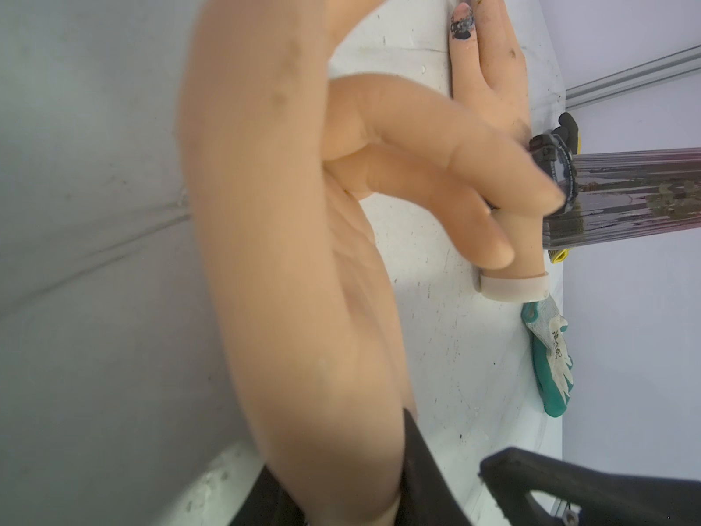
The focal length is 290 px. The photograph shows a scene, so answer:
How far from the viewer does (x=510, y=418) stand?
0.313 metres

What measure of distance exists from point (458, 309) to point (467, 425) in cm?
8.9

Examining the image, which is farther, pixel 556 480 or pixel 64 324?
pixel 556 480

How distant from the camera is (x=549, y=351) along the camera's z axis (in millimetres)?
365

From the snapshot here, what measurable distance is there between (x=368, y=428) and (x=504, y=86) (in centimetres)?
22.8

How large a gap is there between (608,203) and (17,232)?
1.384 feet

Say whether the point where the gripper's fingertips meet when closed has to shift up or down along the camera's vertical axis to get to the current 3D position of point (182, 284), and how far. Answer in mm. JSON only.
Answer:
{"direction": "up", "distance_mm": 44}

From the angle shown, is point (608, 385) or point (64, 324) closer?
point (64, 324)

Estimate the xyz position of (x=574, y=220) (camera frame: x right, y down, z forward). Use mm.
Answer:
(249, -44, 326)

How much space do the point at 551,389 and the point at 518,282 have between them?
273mm

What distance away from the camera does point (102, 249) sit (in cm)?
7.3

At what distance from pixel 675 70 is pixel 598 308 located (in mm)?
425

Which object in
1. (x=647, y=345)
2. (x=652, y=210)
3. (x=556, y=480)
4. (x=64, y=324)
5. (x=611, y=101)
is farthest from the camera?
(x=611, y=101)

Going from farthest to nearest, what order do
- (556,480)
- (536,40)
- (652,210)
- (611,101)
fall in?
(611,101) → (536,40) → (652,210) → (556,480)

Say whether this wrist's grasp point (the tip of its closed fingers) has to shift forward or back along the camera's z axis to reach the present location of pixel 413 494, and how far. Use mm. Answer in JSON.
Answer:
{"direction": "back", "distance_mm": 41}

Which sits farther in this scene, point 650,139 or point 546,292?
point 650,139

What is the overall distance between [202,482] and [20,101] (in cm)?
10.3

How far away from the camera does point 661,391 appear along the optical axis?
0.512m

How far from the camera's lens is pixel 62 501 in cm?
6.9

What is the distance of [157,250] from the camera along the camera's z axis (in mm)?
82

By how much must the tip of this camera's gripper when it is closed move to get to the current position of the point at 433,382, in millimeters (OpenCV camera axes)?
(54, 24, 97)

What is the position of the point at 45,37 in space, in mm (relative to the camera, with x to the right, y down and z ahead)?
(-68, -47, 65)

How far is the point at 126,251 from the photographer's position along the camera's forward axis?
77 mm

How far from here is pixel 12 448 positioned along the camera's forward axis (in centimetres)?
6.3

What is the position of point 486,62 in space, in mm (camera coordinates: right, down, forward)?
(95, -131, 203)

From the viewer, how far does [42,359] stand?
2.61 inches

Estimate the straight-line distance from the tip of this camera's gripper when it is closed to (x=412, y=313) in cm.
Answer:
8.9
